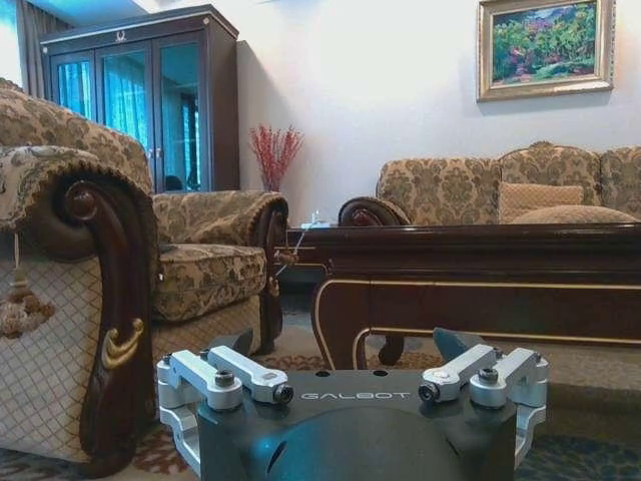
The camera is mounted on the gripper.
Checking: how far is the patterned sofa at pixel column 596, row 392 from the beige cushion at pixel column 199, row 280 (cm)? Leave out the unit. 120.4
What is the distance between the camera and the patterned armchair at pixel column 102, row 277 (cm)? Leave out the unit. 79.9
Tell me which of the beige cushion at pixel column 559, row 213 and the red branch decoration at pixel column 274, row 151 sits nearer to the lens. beige cushion
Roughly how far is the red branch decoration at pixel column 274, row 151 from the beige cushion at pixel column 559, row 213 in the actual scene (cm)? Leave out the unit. 189.1
